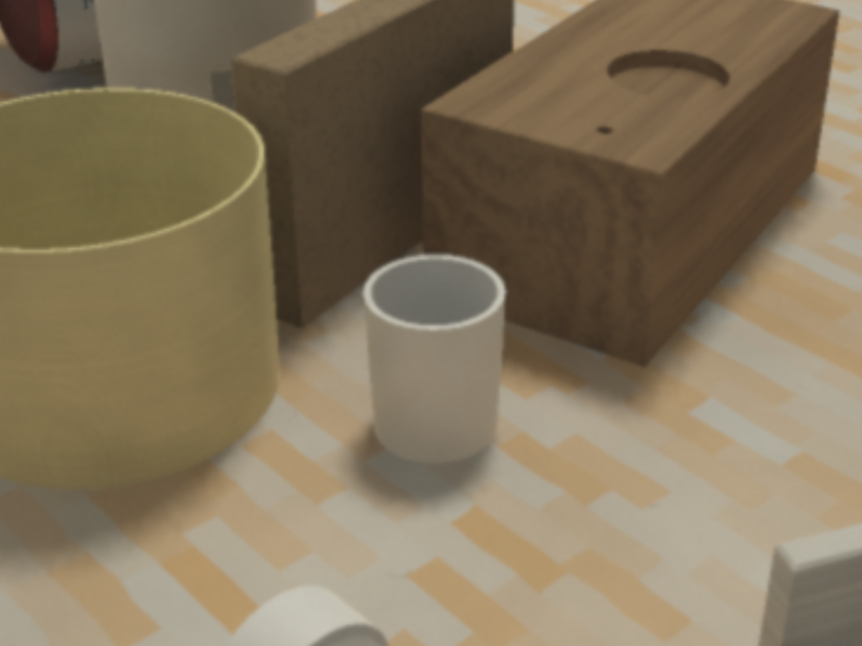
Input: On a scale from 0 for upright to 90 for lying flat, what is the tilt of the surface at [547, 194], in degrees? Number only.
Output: 0
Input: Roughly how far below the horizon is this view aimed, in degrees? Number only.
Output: 33
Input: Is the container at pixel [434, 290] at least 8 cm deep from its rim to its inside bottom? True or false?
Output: false
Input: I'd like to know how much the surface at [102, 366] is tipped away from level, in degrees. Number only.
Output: 89
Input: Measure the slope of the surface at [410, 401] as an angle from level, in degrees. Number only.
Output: 88
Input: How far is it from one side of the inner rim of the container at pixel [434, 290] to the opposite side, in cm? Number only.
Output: 3
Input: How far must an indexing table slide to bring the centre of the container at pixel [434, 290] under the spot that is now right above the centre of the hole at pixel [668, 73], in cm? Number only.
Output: 11
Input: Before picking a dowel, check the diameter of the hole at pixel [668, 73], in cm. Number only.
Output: 4
